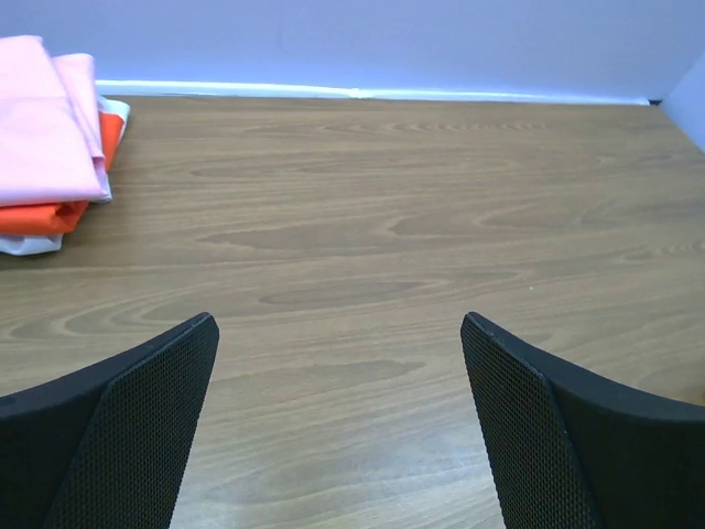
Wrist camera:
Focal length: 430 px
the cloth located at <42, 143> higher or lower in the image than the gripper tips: higher
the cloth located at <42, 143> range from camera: 33.9 cm
